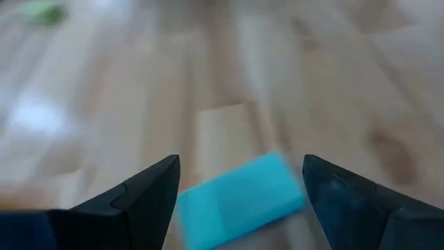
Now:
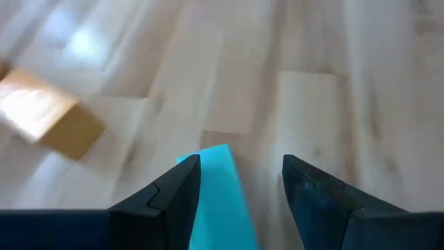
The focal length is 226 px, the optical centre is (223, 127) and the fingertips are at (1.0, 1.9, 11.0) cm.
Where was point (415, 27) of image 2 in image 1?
[300, 47]
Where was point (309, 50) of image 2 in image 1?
[220, 86]
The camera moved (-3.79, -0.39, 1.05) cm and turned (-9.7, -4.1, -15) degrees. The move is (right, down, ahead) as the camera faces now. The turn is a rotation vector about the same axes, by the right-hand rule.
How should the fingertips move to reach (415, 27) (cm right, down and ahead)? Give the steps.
Match in image 1: (300, 47)
Lens distortion: small
Corrected for the turn = (300, 47) rotated by (9.7, 4.1, 15) degrees = (350, 26)
Parallax in x = 350 - 415 = -65 px
Pixels from centre = 350 - 223 = 127 px
Depth = (focal length · move right - pixels from centre · move ahead) / parallax = (226 · (-3.79) - 127 · 1.05) / (-65) = (-856.54 - 133.35) / (-65) = -989.89 / (-65) = 15.2 cm
Right of the camera ≈ 13.1 cm
Down from the camera ≈ -6.8 cm
Offset = (right, down, depth) - fingertips = (13.1, -6.8, 15.2) - (1.0, 1.9, 11.0) = (12.1, -8.7, 4.2) cm
Between the fingers? no
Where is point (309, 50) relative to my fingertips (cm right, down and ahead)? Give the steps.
Match in image 1: (220, 86)
Lens distortion: small
Corrected for the turn = (220, 86) rotated by (9.7, 4.1, 15) degrees = (253, 48)
Parallax in x = 253 - 309 = -56 px
Pixels from centre = 253 - 223 = 30 px
Depth = (focal length · move right - pixels from centre · move ahead) / parallax = (226 · (-3.79) - 30 · 1.05) / (-56) = (-856.54 - 31.5) / (-56) = -888.04 / (-56) = 15.9 cm
Right of the camera = (x - centre x) · depth / focal length = (309 - 223) · 15.9 / 226 = 6.1 cm
Down from the camera = (y - centre y) · depth / focal length = (50 - 127) · 15.9 / 226 = -5.4 cm
Offset = (right, down, depth) - fingertips = (6.1, -5.4, 15.9) - (1.0, 1.9, 11.0) = (5.1, -7.3, 4.9) cm
Between the fingers? no
